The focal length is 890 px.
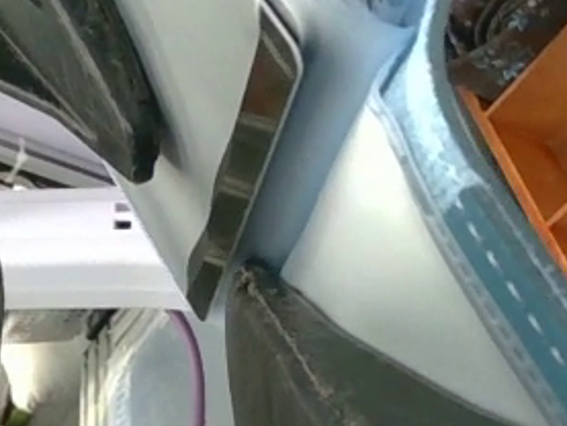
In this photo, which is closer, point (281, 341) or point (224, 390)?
point (281, 341)

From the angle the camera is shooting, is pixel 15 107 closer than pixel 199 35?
No

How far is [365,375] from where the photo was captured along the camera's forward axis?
0.313 feet

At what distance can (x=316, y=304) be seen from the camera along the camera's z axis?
128 mm

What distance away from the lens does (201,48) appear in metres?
0.114

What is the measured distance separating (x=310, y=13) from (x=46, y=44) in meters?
0.076

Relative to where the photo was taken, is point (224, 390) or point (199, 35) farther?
point (224, 390)

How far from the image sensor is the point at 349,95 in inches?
3.93

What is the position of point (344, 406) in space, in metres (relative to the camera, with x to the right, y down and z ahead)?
(0.005, 0.018, 0.086)

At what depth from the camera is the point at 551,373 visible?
9.2 cm

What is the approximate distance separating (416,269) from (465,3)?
1.463ft

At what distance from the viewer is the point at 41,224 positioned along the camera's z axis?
0.426 metres

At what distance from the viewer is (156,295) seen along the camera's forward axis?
436 millimetres

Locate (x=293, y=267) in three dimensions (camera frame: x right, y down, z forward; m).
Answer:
(0.001, 0.008, 0.132)

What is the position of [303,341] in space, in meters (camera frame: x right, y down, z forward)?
(0.002, 0.015, 0.105)

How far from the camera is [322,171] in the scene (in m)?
0.112

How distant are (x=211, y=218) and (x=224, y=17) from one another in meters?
0.039

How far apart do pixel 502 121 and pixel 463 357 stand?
0.403 m

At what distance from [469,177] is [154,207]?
8.3cm

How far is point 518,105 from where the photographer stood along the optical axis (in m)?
0.481
